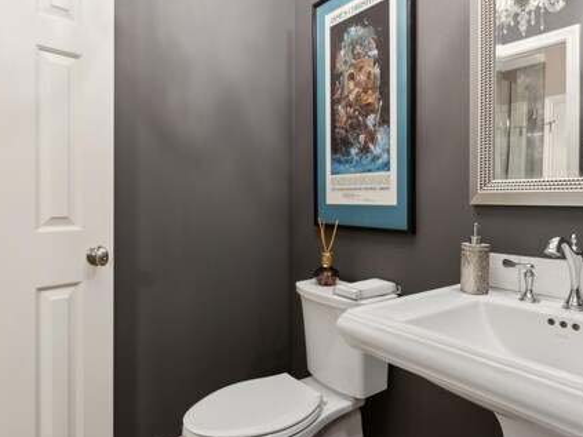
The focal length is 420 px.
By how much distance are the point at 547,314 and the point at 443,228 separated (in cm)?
46

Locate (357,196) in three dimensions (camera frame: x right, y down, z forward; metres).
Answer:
(0.27, -0.09, 1.68)

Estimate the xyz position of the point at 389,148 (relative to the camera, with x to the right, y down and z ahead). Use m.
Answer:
(0.37, -0.26, 1.54)

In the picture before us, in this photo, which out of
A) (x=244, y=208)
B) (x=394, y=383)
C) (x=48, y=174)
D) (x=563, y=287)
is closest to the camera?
(x=563, y=287)

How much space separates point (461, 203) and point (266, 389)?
913mm

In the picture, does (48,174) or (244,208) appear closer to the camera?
(48,174)

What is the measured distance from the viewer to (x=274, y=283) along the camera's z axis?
204 cm

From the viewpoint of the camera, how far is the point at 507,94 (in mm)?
1199

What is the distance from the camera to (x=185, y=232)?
1755 mm

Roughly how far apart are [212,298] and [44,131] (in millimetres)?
932

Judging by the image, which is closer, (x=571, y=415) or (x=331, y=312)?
(x=571, y=415)

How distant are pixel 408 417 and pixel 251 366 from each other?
0.76 m

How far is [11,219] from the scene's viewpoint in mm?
1240

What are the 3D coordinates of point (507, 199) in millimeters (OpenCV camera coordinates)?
(623, -57, 1191)

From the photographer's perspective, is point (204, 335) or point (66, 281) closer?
point (66, 281)

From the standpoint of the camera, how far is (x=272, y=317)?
2.04 m

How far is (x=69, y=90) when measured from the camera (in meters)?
1.34

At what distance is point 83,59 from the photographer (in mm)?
1363

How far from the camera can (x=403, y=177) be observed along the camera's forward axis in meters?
1.49

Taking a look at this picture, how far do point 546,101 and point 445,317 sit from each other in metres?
0.65

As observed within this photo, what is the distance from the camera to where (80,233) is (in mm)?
1384

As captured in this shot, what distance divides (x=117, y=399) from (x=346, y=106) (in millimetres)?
1455

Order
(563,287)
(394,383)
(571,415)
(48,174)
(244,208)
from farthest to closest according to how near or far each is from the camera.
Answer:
(244,208)
(394,383)
(48,174)
(563,287)
(571,415)
